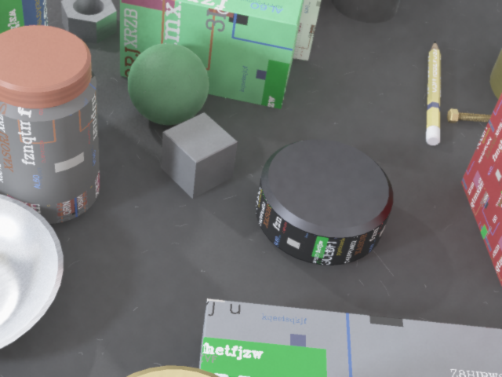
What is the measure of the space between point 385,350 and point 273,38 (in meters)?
0.239

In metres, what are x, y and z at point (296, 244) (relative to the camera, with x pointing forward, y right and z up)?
(0.472, 0.028, -0.034)

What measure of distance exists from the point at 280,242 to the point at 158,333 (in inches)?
3.78

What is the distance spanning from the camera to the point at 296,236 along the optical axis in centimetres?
46.7

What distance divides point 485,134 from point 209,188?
0.613ft

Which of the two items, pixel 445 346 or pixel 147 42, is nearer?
pixel 445 346

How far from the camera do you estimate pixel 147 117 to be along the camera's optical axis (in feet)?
1.758

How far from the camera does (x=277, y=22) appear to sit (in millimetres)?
528

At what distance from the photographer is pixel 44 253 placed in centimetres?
44.4

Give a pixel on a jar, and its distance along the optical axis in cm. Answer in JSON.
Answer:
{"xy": [48, 122], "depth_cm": 41.5}

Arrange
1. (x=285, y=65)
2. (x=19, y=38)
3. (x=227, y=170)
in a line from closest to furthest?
(x=19, y=38) → (x=227, y=170) → (x=285, y=65)

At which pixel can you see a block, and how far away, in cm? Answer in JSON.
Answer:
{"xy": [198, 155], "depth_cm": 48.9}

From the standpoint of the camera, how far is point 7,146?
0.430m

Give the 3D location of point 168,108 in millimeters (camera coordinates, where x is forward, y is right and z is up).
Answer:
(522, -56, 54)

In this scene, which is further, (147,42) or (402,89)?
(402,89)

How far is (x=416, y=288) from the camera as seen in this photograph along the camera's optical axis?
48.1 cm

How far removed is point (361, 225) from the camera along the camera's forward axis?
18.27 inches

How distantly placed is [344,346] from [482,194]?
17.6cm

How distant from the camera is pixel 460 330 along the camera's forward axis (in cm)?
41.6
